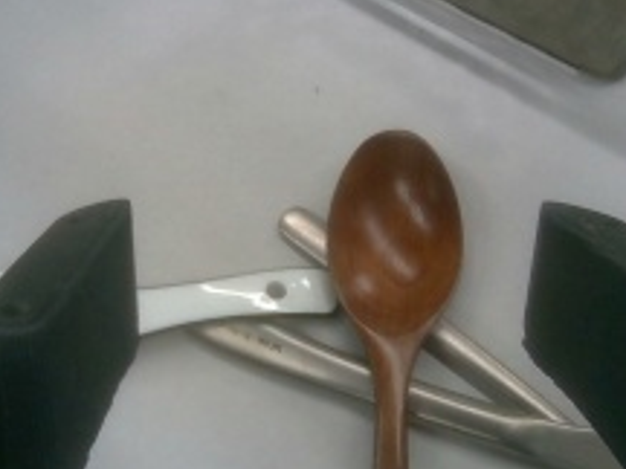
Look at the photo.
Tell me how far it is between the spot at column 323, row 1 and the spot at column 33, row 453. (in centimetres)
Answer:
around 23.9 centimetres
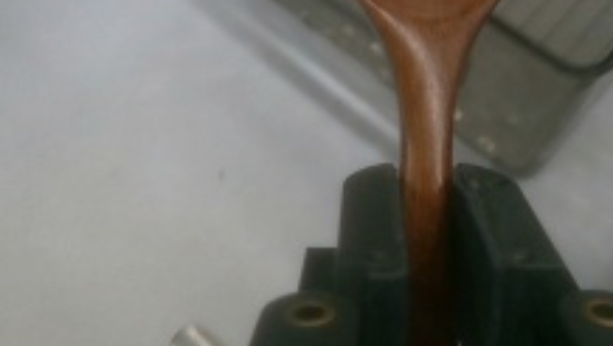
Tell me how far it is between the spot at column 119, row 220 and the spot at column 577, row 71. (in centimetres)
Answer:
around 16.1 centimetres
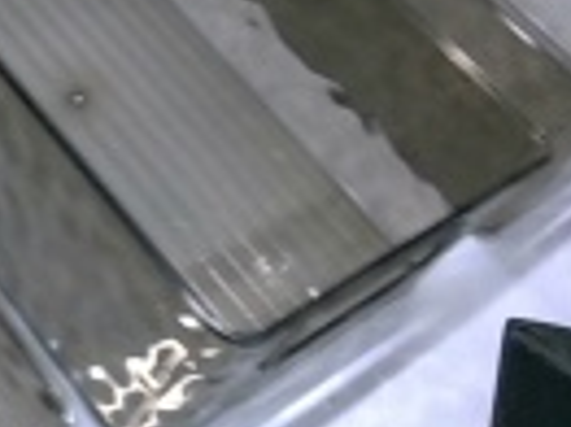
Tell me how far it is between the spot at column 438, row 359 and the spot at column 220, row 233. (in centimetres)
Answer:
around 9.2 centimetres
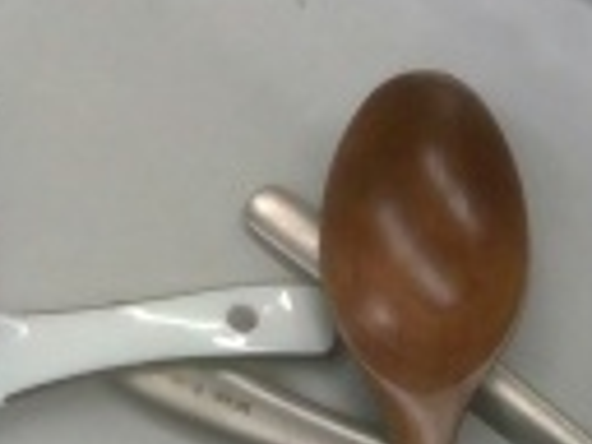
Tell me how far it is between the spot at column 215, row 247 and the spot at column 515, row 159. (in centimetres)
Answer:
around 7.1 centimetres
